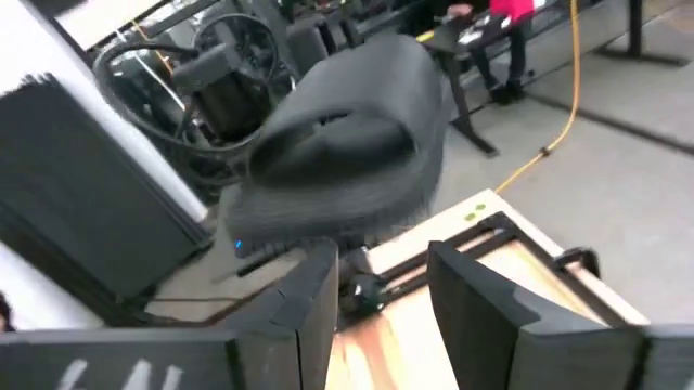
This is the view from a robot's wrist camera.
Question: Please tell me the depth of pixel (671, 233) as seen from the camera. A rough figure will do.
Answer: 58 inches

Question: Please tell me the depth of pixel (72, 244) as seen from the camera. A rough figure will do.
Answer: 103 inches

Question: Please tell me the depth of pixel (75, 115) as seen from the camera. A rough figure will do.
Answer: 109 inches

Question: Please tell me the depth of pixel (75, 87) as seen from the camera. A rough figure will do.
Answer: 114 inches

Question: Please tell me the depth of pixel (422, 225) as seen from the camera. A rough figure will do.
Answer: 34 inches

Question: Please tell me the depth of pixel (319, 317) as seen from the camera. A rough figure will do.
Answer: 3 inches

